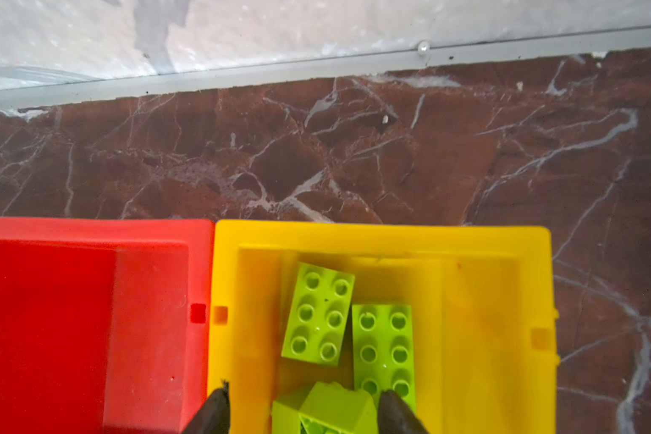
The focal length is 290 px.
The yellow plastic bin at pixel (489, 432) lies roughly 80mm from the fingertips.
Pointing the fingers straight at the lime green brick at pixel (337, 412) calls for a shift of 17mm to the right and 39mm down.
The forward distance from the fingertips along the gripper's axis to the red bin at pixel (80, 382) is 59mm.
The lateral and vertical move bringing the gripper in line with the green lego at pixel (323, 291) is 10mm to the right and 3mm up.
To be level with the green lego at pixel (323, 291), the gripper must still advance 53mm.
To grasp the red bin at pixel (80, 382), the jaws have to slide left.
The approach-axis offset between the TCP and the lime green brick at pixel (337, 412) is 23mm.
